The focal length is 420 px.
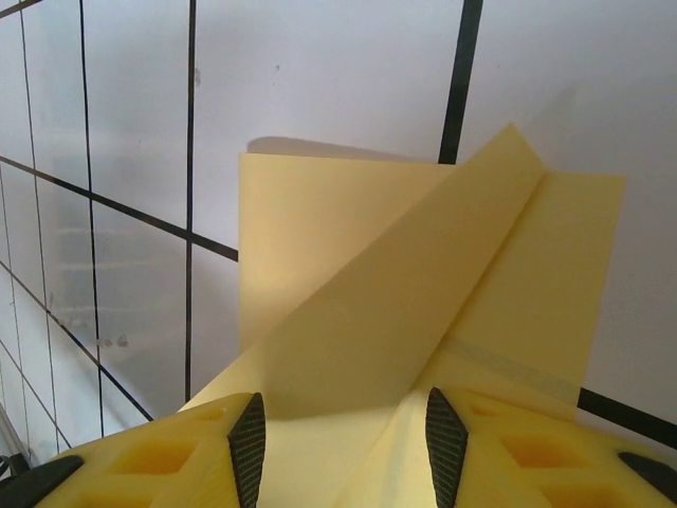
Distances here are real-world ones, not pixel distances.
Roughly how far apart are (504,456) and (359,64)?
8.5cm

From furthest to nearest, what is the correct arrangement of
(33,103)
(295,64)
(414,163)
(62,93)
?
(33,103), (62,93), (295,64), (414,163)

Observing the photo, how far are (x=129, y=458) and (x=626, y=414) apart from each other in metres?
0.083

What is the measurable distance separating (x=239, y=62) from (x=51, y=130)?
18.8 centimetres

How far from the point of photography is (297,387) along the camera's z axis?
11.9cm

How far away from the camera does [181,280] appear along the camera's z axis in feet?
0.545

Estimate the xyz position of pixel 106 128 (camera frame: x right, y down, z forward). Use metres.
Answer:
(-0.109, -0.061, 0.195)

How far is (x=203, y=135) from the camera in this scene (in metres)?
0.143

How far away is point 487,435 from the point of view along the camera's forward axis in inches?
2.70

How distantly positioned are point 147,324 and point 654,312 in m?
0.189

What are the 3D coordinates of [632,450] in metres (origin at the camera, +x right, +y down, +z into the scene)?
(0.047, 0.030, 0.066)

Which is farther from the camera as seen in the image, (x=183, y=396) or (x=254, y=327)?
(x=183, y=396)

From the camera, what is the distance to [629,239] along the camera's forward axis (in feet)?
0.221

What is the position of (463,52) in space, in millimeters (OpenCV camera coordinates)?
(25, -40, 81)

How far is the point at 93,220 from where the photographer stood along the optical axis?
0.220 meters

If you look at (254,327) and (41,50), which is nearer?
(254,327)

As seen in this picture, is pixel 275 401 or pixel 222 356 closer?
pixel 275 401

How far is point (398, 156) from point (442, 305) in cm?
3.4

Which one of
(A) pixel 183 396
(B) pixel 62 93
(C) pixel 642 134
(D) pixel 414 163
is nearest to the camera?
(C) pixel 642 134

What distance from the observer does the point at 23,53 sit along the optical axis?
0.860 ft

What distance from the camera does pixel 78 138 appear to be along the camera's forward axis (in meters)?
0.220

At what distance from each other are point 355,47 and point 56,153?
0.227 meters

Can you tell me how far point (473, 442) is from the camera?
0.067m
